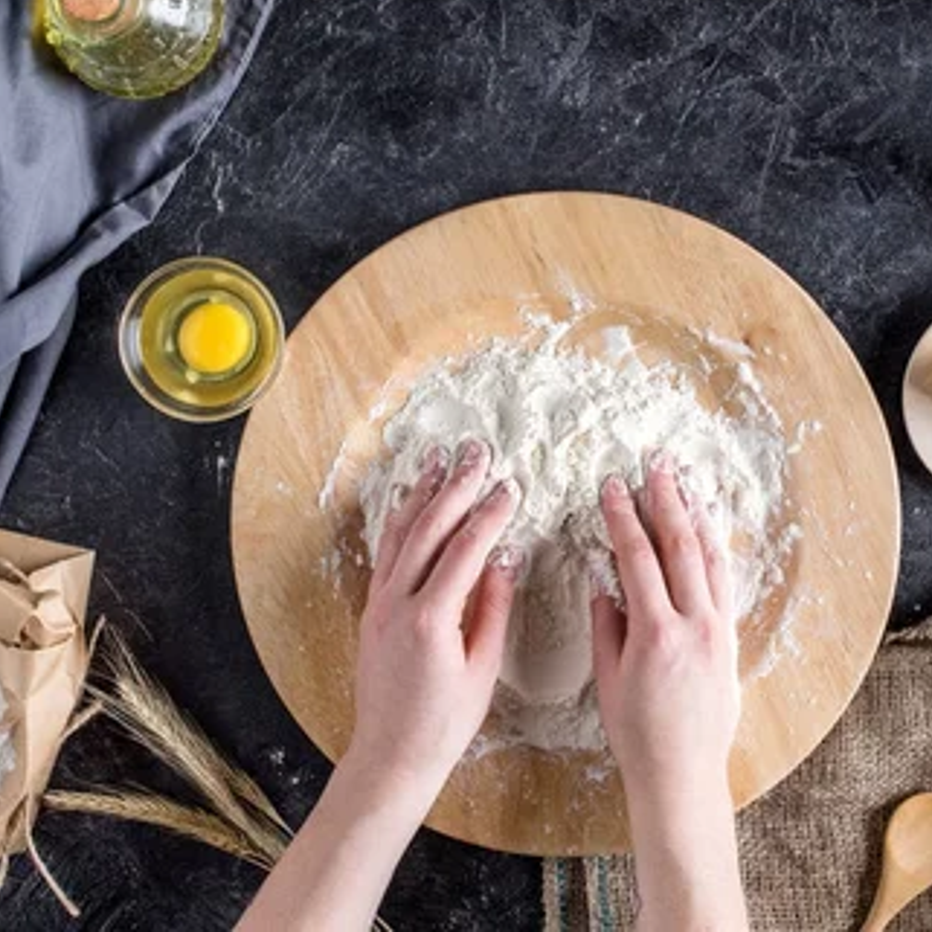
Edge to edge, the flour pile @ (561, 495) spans 22 cm.
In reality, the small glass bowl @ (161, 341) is 9 cm wide.
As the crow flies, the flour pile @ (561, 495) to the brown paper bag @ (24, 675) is 29 cm.
